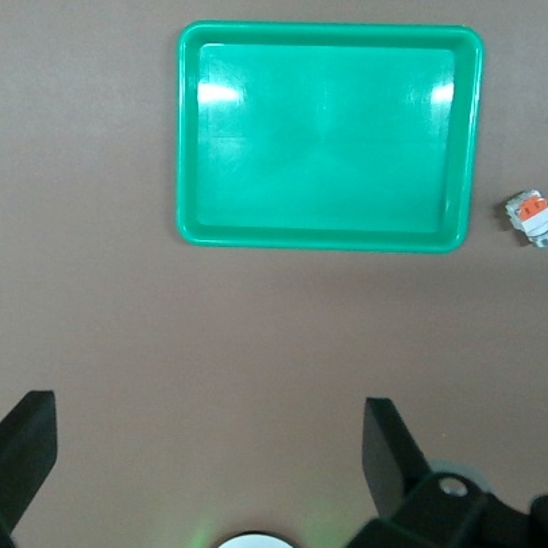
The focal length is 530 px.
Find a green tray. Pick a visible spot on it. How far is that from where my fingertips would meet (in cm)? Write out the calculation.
Where the fingertips would meet: pixel (210, 427), depth: about 16.4 cm
Green tray: pixel (327, 135), depth: about 61.3 cm
Forward = object depth - fingertip depth = 61.3 - 16.4 = 44.9 cm
Right of the fingertips: about 10.9 cm
Down from the fingertips: about -17.3 cm
Distance = sqrt(forward^2 + right^2 + down^2) = sqrt(44.9^2 + 10.9^2 + (-17.3)^2) = 49.3 cm
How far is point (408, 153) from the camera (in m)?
0.613
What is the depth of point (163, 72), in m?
0.606
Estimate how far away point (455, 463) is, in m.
0.681
